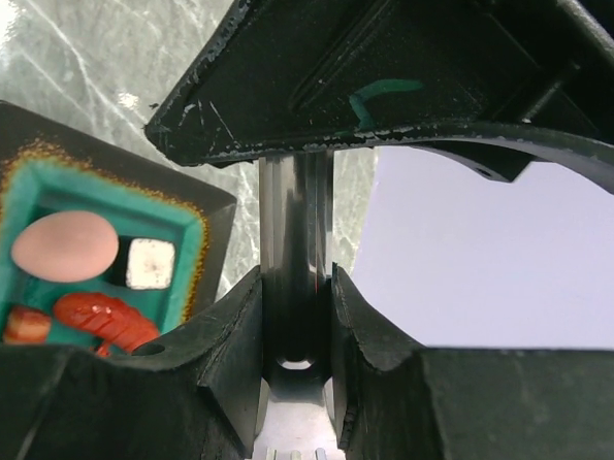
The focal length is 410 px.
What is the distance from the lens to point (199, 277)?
378 mm

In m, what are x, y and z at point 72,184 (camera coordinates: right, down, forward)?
(-0.165, -0.032, 0.285)

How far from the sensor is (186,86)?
9.4 cm

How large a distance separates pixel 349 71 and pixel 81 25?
0.289m

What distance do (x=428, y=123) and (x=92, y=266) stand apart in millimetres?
251

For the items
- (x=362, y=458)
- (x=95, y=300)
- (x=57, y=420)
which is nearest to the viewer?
(x=57, y=420)

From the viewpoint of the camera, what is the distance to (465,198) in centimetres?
62.0

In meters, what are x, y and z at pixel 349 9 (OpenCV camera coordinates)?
(0.009, -0.049, 0.089)

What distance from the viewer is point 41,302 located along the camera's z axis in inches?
10.90

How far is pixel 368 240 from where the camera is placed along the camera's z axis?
67.8 centimetres

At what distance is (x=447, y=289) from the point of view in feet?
1.934

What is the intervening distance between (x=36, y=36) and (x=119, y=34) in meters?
0.062

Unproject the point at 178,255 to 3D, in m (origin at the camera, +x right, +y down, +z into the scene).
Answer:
(-0.116, 0.023, 0.366)

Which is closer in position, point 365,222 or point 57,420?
point 57,420

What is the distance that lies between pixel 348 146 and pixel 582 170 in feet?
0.191

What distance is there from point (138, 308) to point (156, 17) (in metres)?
0.248

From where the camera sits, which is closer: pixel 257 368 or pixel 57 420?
pixel 57 420

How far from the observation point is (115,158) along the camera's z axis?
0.979 feet

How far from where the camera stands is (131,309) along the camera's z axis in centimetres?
30.9

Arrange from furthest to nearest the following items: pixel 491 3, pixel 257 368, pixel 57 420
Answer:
pixel 257 368 > pixel 491 3 > pixel 57 420

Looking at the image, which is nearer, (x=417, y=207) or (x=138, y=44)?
(x=138, y=44)

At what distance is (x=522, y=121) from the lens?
90mm

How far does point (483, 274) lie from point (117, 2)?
1.744 ft
